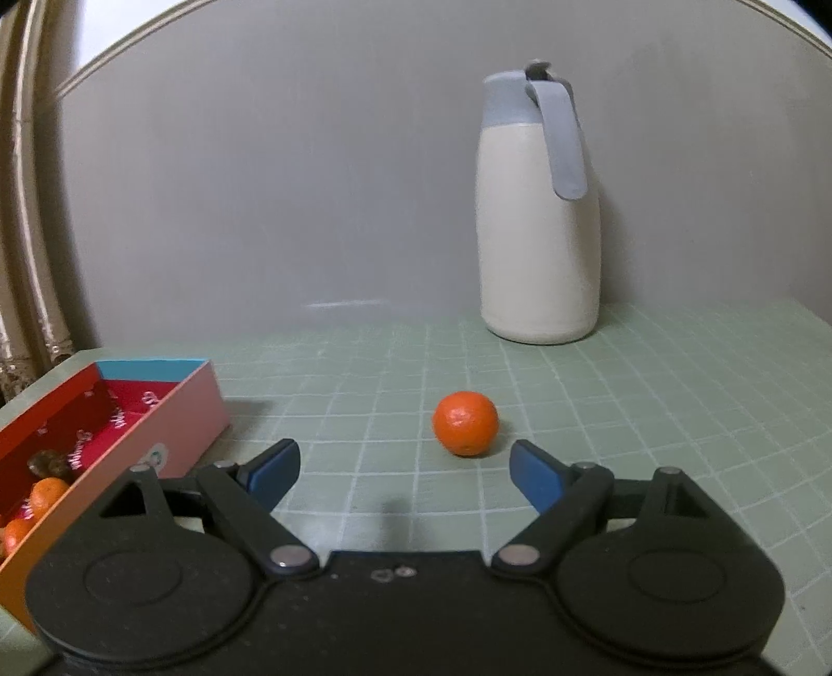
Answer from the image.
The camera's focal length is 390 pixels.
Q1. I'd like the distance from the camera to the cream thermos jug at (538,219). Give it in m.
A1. 0.32 metres from the camera.

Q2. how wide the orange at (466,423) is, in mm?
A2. Around 40 millimetres, I'd say.

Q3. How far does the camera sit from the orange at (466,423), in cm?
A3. About 22 centimetres.

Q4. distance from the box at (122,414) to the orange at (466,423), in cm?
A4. Roughly 34 centimetres in a straight line.

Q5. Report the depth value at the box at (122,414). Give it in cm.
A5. 32 centimetres from the camera.

